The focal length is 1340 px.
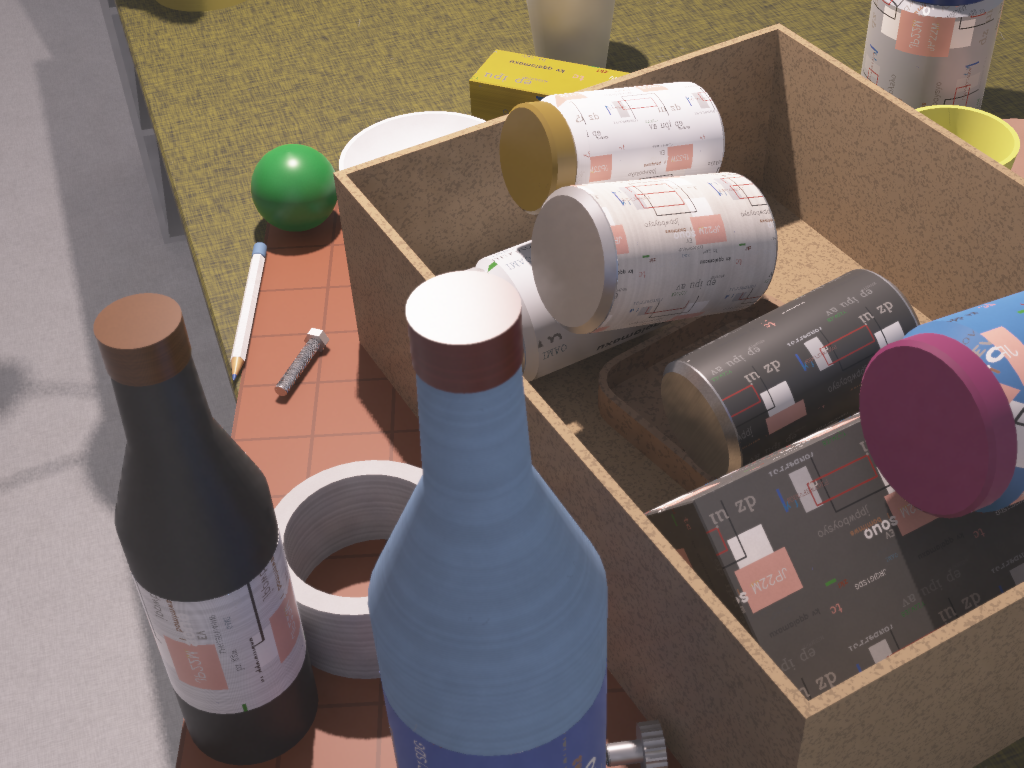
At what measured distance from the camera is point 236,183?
937mm

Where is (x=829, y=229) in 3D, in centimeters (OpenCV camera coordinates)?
(20.1, -9.8, 85.0)

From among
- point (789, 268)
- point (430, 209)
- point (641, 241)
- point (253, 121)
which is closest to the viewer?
point (641, 241)

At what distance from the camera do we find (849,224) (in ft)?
2.721

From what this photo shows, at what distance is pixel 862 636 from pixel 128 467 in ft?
0.992

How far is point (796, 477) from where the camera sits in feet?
1.849

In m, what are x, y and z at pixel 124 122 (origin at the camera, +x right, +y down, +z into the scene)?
(-0.750, -0.506, 2.601)

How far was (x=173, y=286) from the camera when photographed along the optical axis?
87.06 inches

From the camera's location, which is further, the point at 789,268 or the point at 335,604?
the point at 789,268

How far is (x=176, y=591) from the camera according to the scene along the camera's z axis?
51.3 cm

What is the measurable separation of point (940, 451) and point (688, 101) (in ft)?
0.895

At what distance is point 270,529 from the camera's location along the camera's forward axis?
0.527 meters

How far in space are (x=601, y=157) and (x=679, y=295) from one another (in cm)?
8.4

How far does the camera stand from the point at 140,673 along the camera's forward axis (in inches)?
64.69

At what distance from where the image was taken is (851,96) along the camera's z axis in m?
0.783

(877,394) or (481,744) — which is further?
(877,394)

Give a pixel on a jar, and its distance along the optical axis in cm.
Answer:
[609, 139], 69.1 cm

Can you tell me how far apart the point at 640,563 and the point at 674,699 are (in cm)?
6.6
